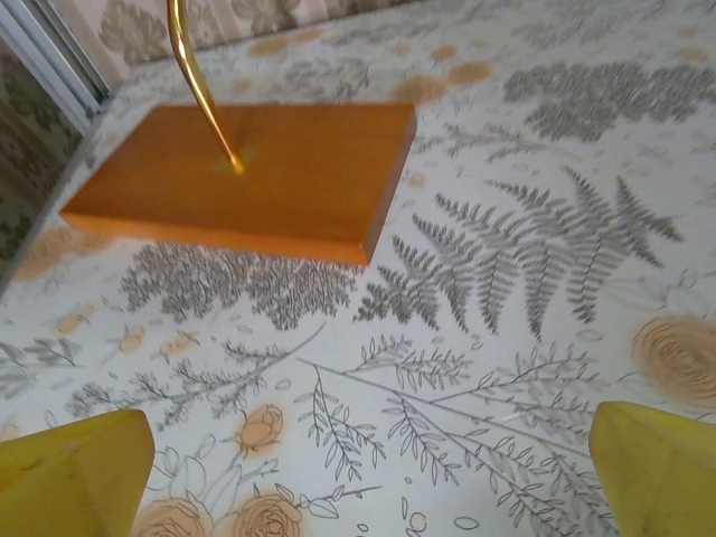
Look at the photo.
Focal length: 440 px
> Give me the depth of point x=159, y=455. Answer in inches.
7.3
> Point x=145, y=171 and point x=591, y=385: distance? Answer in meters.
0.286
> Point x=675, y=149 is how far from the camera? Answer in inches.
9.3
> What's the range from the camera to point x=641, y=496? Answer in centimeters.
7.7
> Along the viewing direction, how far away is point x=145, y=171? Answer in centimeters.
29.1
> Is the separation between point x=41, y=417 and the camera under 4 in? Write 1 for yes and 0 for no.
0
